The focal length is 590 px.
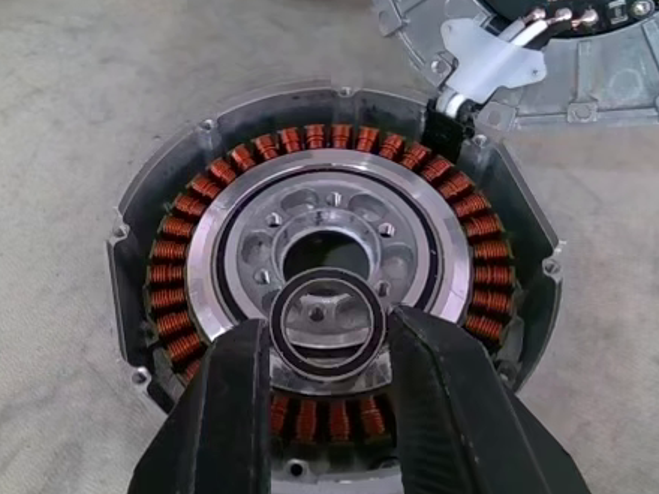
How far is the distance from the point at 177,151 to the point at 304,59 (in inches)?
2.88

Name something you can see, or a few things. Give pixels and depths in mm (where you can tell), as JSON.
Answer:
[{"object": "motor housing", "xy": [180, 282], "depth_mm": 126}, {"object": "small dark ring", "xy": [327, 319]}]

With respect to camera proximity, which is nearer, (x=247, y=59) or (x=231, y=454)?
(x=231, y=454)

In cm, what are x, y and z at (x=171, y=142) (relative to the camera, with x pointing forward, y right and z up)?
(13.9, -3.7, 2.4)

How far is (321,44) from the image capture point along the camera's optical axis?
0.199 meters

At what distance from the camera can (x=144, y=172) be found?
0.134 metres

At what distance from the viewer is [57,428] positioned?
137 mm

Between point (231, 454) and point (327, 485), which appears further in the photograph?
point (327, 485)

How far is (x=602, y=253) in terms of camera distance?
0.513ft

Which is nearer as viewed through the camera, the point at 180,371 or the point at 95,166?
the point at 180,371

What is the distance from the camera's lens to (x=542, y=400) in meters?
0.138

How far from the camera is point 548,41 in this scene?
0.130m

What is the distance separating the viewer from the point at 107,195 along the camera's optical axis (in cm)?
17.1

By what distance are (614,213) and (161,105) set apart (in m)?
0.135

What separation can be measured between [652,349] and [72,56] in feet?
0.633

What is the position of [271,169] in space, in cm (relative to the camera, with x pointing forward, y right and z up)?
(13.7, -1.4, 1.8)

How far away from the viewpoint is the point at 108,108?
0.186 meters

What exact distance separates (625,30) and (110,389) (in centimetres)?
13.8
